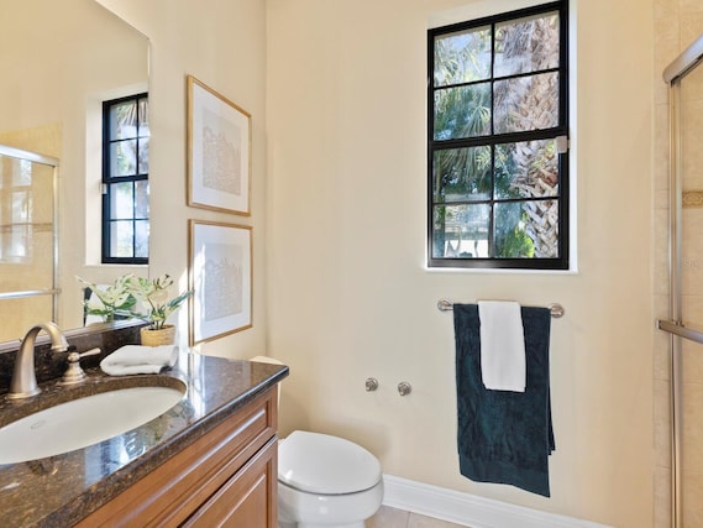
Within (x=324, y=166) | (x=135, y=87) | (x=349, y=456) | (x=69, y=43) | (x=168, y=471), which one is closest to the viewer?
(x=168, y=471)

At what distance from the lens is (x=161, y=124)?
1279 mm

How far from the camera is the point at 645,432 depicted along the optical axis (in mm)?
1481

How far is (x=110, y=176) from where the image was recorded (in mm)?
1130

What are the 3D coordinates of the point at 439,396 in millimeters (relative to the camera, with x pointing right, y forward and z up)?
(417, 1699, -635)

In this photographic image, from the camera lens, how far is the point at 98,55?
42.6 inches

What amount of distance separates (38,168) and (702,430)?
2405mm

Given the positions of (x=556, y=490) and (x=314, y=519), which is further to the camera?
(x=556, y=490)

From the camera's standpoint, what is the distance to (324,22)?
6.05ft

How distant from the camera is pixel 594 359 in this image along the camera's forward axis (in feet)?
4.98

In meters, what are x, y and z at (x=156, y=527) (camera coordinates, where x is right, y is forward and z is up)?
(-0.36, 0.62, -0.48)

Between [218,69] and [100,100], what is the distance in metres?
0.63

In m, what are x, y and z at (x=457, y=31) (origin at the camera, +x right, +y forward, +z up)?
(0.53, 1.77, 1.16)

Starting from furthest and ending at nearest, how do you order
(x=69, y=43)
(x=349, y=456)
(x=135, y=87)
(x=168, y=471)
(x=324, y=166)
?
(x=324, y=166) > (x=349, y=456) > (x=135, y=87) > (x=69, y=43) > (x=168, y=471)

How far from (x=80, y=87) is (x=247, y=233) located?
0.90m

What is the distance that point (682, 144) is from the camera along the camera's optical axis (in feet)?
4.64

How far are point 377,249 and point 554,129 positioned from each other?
953 mm

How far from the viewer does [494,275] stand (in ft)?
5.29

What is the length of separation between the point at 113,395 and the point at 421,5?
203cm

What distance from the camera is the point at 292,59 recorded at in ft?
6.27

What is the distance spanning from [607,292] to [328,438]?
1.36 metres

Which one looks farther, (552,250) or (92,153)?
(552,250)

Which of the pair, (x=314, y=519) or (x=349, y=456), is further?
(x=349, y=456)
